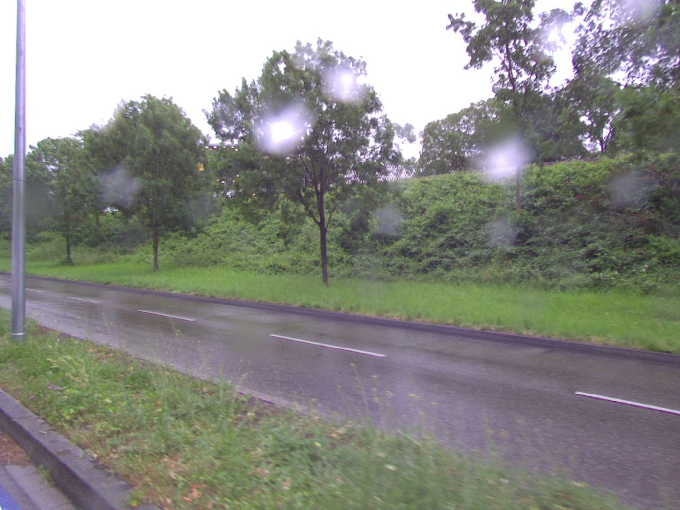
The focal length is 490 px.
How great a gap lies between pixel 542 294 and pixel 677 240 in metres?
5.88

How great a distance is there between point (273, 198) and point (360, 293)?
14.3 feet

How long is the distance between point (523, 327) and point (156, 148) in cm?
2307

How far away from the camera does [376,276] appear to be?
21000 millimetres

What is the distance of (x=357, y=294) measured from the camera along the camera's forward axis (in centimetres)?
1603

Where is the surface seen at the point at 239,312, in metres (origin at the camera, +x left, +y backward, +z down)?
(3.25, -16.29, 1.80)

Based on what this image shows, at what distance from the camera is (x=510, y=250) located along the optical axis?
1854 cm

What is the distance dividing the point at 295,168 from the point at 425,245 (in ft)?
22.7

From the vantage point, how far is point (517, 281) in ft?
53.6

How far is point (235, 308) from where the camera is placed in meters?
15.9

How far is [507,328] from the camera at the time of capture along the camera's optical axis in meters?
9.88

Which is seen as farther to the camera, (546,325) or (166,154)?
(166,154)

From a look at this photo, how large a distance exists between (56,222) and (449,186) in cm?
3010

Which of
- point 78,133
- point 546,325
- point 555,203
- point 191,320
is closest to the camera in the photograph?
point 546,325

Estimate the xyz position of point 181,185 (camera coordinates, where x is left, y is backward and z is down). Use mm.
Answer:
(8889, -28166, -3839)

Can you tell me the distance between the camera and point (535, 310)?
38.7ft

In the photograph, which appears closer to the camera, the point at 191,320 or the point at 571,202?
the point at 191,320

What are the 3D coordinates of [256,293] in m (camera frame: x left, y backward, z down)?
(2.87, -17.14, 1.30)

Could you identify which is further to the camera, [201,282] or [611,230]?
[201,282]

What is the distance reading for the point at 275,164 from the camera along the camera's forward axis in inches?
734

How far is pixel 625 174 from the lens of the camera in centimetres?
1977

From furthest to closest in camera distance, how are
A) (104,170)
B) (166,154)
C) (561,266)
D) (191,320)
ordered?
(166,154), (104,170), (561,266), (191,320)

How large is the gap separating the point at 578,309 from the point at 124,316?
11.5 metres
